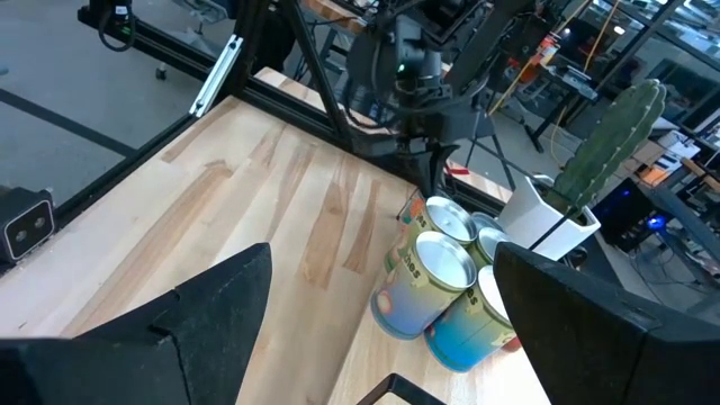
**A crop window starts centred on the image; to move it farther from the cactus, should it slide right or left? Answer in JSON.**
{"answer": "left"}

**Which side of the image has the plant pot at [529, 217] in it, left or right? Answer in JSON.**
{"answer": "right"}

